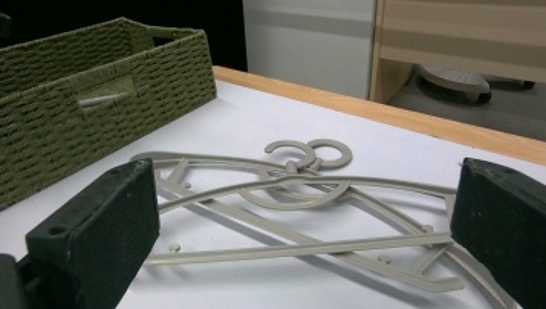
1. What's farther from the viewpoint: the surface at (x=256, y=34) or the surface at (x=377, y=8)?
the surface at (x=256, y=34)
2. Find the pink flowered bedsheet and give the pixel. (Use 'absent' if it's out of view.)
absent
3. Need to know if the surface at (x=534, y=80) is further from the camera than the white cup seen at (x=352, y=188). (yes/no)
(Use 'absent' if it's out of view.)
absent
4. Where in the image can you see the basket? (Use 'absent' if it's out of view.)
(x=43, y=112)
